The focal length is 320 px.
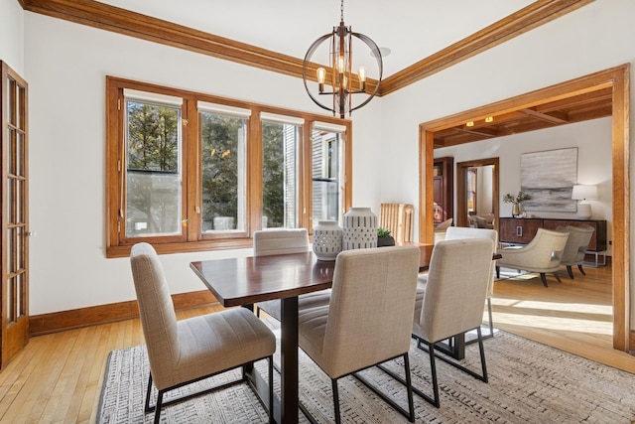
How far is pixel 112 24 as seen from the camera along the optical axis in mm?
2924

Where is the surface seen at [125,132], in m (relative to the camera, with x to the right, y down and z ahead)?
(-1.86, -0.77, 3.08)

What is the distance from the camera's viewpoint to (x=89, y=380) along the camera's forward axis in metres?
2.01

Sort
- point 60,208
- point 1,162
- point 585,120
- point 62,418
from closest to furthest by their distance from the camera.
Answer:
1. point 62,418
2. point 1,162
3. point 60,208
4. point 585,120

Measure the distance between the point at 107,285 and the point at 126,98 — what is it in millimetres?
1787

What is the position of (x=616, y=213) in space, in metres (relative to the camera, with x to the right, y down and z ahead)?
(2.31, 0.02, 2.46)

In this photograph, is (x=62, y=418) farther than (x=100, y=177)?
No

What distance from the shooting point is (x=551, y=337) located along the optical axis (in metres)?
2.66

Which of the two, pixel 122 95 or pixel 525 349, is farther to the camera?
pixel 122 95

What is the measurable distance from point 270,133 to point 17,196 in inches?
95.2

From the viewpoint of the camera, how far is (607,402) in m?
1.77

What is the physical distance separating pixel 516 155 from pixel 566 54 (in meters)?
4.69

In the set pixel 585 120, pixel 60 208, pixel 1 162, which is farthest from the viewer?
pixel 585 120

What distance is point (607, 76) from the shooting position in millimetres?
2477

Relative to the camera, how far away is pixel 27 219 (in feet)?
8.50

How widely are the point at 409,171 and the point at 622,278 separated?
244cm

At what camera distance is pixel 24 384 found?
196cm

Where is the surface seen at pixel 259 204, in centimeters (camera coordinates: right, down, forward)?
(-69, -9, 376)

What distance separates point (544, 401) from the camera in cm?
178

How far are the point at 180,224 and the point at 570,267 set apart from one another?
548 cm

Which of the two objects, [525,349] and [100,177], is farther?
[100,177]

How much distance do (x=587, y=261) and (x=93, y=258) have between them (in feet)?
24.5

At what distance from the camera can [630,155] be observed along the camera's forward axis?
2387 millimetres
